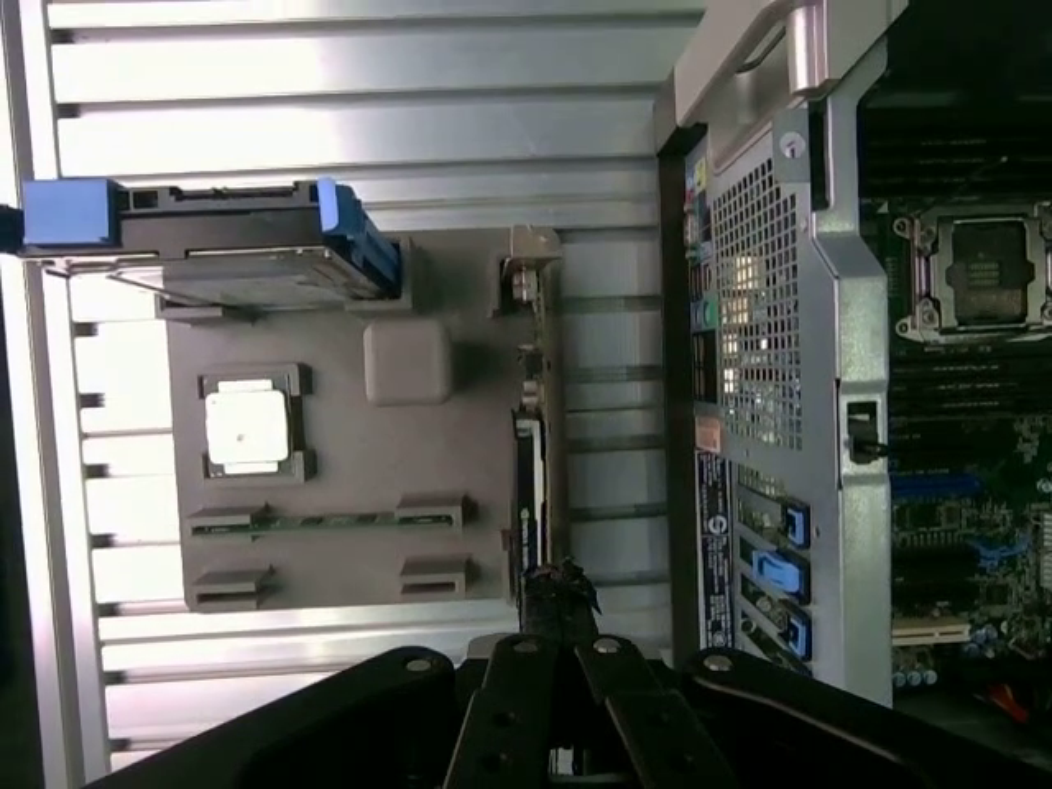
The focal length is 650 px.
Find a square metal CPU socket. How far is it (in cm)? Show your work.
Location: (253, 406)
Opposite edges: (253, 369), (260, 484)
Apparent span = sqrt((260 - 253)**2 + (484 - 369)**2) = 115 px
Physical span ~ 6.2 cm
Depth = focal length * physical span / apparent span = 650 * 6.2 / 115 = 35.0 cm
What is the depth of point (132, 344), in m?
0.361
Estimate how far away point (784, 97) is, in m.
0.225
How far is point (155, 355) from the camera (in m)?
0.362
